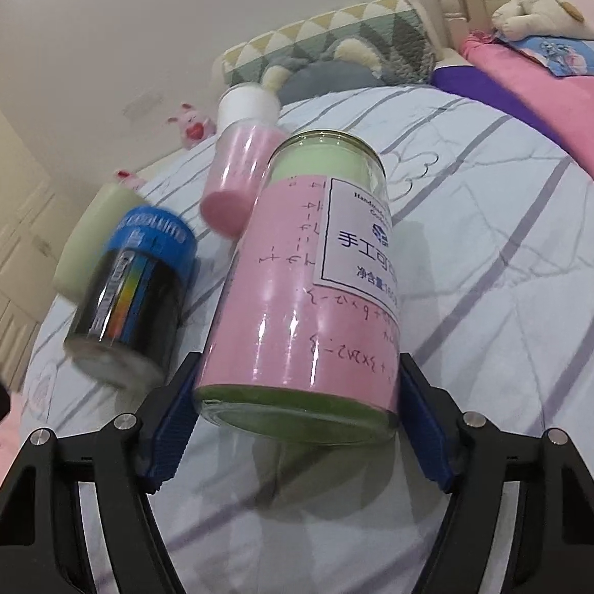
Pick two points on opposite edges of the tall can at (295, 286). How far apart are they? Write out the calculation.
Real span: about 5.7 cm
Edges: (225, 284), (396, 289)
Span in the image = sqrt((396 - 225)^2 + (289 - 284)^2) = 171 px
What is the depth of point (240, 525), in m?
0.10
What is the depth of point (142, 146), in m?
1.34
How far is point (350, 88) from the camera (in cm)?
70.8
